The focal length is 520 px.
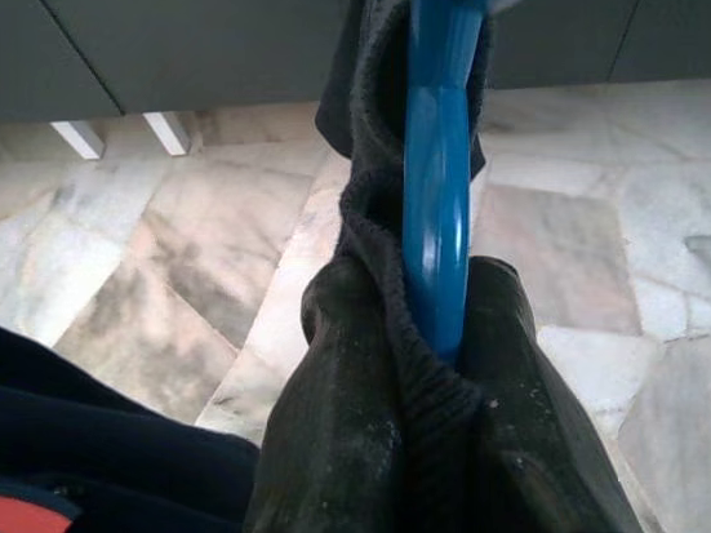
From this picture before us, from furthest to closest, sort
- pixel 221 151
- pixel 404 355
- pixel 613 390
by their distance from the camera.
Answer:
pixel 221 151 → pixel 613 390 → pixel 404 355

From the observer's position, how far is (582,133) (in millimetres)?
945

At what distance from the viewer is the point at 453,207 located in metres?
0.068

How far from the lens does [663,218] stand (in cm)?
85.4

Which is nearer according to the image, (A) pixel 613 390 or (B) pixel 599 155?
(A) pixel 613 390

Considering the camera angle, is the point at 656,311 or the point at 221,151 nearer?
the point at 656,311

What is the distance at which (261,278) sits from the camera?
0.913 metres

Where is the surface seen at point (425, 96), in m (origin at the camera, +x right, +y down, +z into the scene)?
(0.009, -0.023, 0.069)

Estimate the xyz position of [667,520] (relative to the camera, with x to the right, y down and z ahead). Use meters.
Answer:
(0.411, 0.335, 0.670)

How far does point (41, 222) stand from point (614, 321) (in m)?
1.061

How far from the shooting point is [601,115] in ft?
3.131

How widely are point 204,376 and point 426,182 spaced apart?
0.841 m

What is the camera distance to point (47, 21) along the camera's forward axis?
2.270 feet

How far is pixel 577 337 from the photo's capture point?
2.593 feet

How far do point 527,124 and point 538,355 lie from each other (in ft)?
3.264

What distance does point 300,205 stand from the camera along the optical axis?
967 millimetres

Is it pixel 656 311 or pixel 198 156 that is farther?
pixel 198 156

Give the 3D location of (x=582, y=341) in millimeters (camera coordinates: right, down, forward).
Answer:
(350, 116, 788)

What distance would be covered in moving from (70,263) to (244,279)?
1.128 feet

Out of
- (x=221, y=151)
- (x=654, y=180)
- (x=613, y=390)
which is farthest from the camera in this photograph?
(x=221, y=151)

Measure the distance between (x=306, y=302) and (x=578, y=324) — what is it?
0.803 metres

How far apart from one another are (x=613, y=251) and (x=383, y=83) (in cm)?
87.0

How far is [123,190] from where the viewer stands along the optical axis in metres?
1.030
